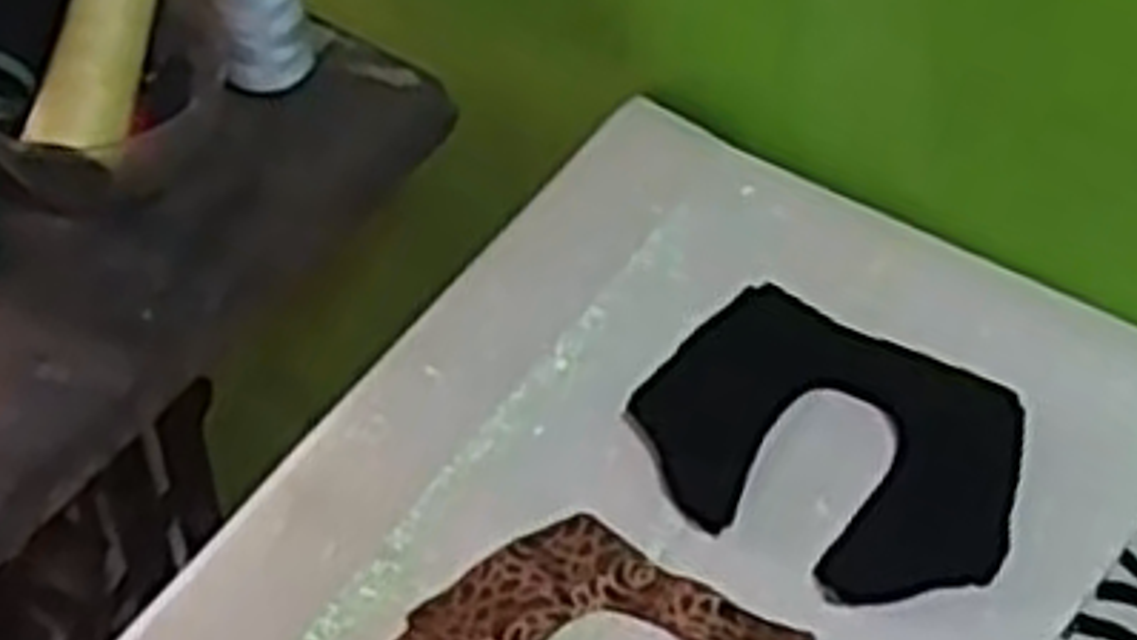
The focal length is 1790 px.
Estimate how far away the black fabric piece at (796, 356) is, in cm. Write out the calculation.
Edge pixels: (632, 392), (1006, 556)
True size ~ 17.0 cm
Size in pixels = sqrt((1006 - 632)**2 + (556 - 392)**2) = 408 px
Distance from the camera = focal length * true size / size in pixels = 1790 * 17.0 / 408 = 74.6 cm
